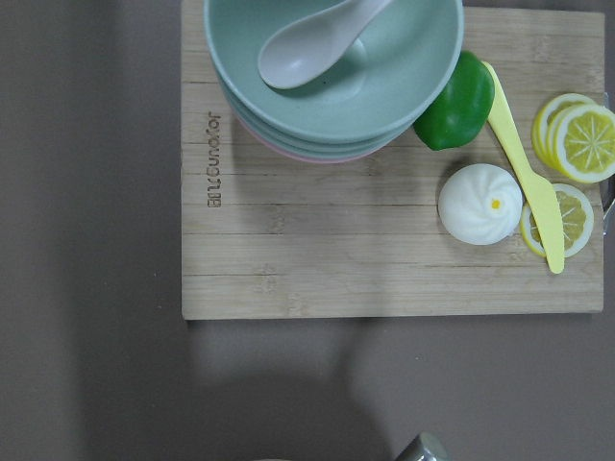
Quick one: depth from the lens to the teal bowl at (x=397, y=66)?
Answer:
I'd say 10.6 in.
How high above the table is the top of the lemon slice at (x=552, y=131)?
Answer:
Its top is 1.0 in up.
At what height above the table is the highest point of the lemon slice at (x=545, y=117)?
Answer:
Its top is 0.8 in up.
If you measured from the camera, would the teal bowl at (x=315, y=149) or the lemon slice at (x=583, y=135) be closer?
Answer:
The teal bowl is in front.
